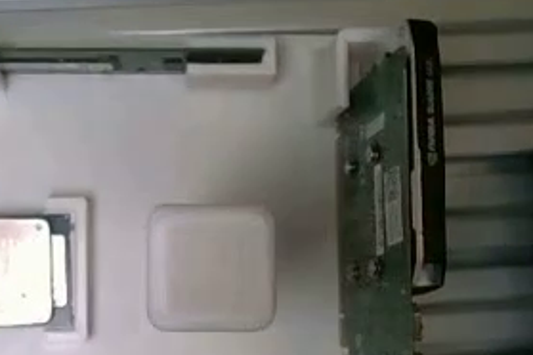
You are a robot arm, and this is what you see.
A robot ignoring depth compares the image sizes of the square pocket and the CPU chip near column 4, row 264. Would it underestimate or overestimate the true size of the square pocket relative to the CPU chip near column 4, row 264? overestimate
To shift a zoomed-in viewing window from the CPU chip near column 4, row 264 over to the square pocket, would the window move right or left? right
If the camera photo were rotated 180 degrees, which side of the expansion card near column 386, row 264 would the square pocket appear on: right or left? right
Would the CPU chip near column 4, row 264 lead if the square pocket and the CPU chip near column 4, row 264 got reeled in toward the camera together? no
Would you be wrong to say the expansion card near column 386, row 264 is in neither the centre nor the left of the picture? no
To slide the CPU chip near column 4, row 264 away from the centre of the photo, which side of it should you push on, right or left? right
